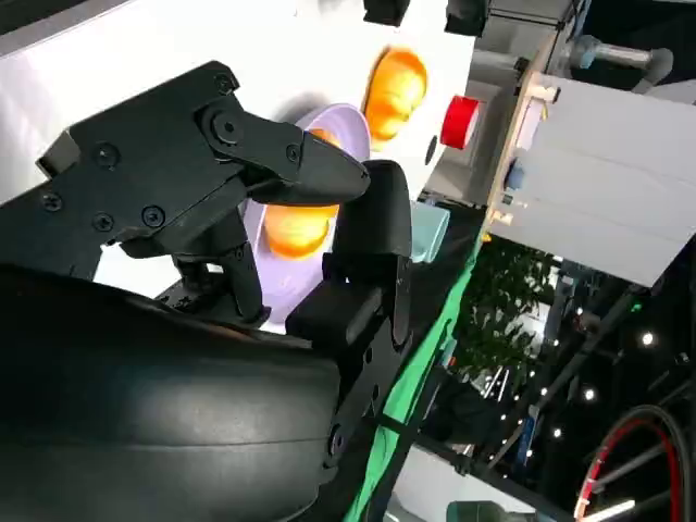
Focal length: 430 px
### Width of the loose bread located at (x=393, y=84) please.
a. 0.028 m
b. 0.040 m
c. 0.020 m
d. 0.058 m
d

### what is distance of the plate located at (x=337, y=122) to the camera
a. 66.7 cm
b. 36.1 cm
b

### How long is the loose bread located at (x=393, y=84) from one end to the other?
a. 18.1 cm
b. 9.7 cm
b

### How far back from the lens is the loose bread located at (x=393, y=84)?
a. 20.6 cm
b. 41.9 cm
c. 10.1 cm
b

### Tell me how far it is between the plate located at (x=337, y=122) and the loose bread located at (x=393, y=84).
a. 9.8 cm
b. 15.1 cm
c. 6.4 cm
a

